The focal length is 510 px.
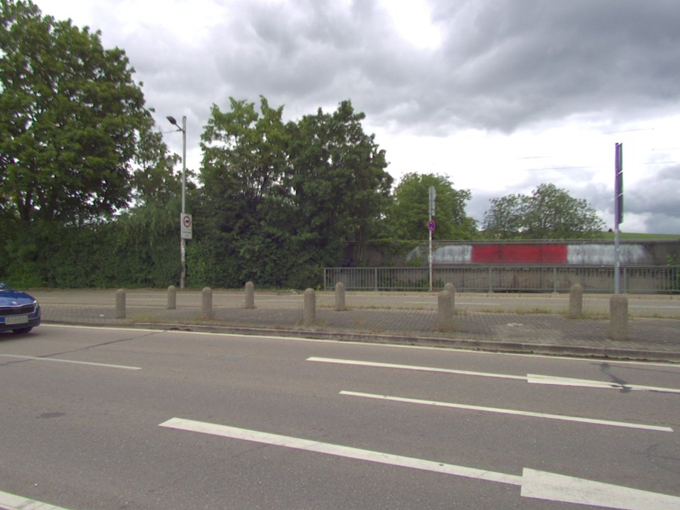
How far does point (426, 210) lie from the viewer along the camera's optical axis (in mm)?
42119

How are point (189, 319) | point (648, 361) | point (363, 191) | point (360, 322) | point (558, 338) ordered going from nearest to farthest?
point (648, 361)
point (558, 338)
point (360, 322)
point (189, 319)
point (363, 191)

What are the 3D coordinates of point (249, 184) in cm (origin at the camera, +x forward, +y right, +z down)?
(2709, -487, -369)

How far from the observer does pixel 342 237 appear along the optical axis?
25.1m

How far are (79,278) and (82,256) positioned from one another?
133cm

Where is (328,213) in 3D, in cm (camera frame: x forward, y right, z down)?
(2430, -58, -192)

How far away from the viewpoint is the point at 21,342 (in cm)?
906

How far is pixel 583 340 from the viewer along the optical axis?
341 inches

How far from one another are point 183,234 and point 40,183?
701 centimetres

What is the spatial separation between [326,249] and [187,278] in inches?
288

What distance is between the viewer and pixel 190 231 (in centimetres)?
2507

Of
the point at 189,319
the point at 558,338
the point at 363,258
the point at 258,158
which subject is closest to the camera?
the point at 558,338

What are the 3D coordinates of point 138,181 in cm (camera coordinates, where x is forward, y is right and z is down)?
(2708, -1110, -397)

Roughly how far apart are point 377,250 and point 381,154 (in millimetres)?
5384

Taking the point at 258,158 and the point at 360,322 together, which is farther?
the point at 258,158

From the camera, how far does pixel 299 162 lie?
22793mm

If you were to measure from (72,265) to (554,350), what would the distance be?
26222mm

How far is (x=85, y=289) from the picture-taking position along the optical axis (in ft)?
87.0

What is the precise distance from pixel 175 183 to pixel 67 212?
6.39 metres

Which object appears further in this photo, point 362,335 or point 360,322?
point 360,322

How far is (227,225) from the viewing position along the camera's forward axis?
24.7 metres

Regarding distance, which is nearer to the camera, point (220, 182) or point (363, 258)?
point (220, 182)

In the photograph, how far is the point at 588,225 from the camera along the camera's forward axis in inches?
1927
